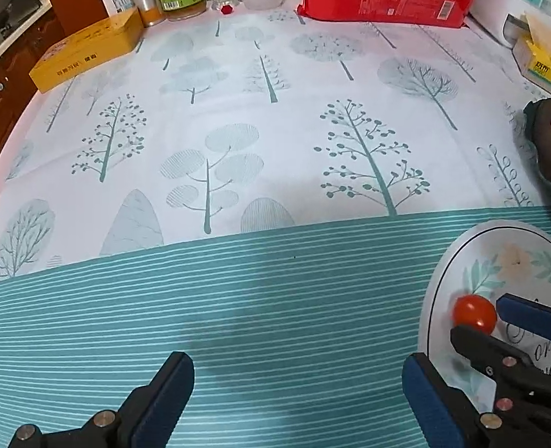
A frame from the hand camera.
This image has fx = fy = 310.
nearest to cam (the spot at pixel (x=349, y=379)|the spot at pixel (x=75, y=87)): spot at pixel (x=349, y=379)
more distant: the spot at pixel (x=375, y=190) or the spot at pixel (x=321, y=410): spot at pixel (x=375, y=190)
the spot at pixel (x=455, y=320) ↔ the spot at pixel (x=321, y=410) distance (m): 0.09
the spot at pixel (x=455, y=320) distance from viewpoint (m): 0.15
